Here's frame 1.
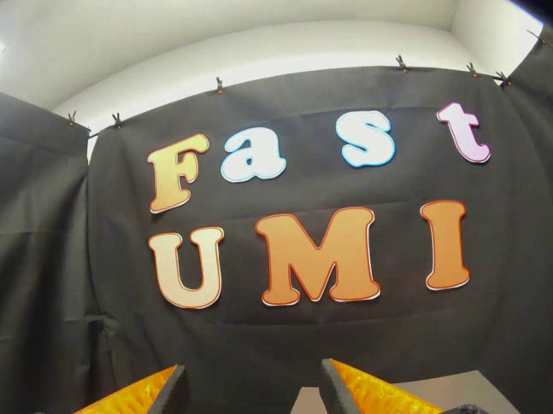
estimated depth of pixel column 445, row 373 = 66.7 centimeters.
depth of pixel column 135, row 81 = 228.3 centimeters.
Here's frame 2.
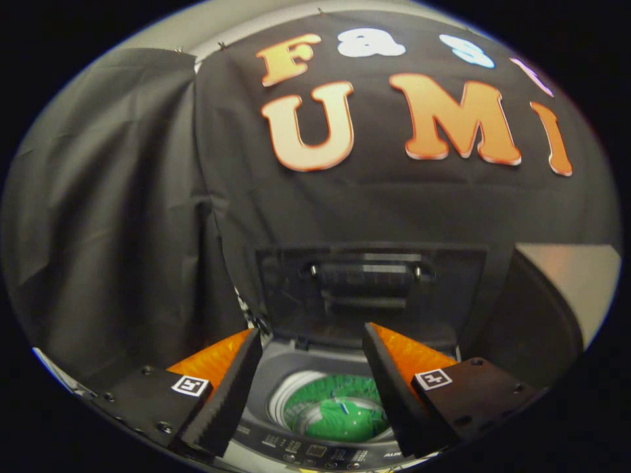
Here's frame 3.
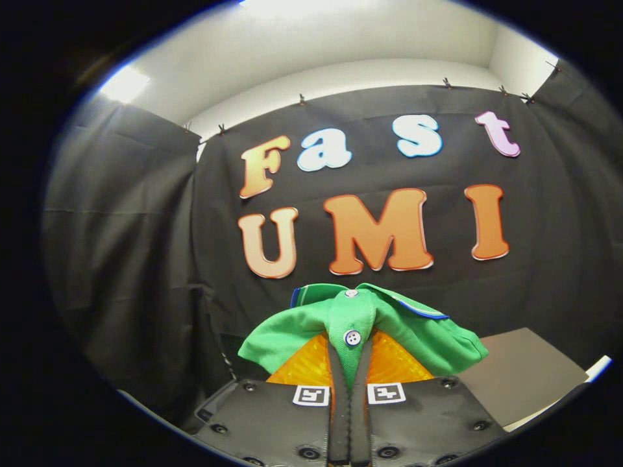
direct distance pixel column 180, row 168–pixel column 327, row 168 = 95.4 centimeters.
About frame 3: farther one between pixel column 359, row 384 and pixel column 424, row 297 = Pixel column 424, row 297.
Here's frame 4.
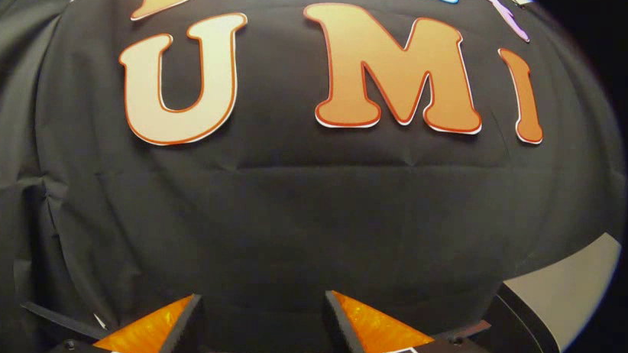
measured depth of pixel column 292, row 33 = 43.6 centimeters.
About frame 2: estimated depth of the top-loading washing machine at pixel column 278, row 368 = 33.9 centimeters.
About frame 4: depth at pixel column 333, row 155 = 46.2 centimeters.
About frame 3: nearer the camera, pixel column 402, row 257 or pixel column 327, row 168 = Pixel column 402, row 257.
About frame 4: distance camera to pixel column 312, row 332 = 50.9 centimeters.
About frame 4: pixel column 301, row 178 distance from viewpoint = 46.5 centimeters.
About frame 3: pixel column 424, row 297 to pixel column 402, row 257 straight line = 18.8 centimeters.
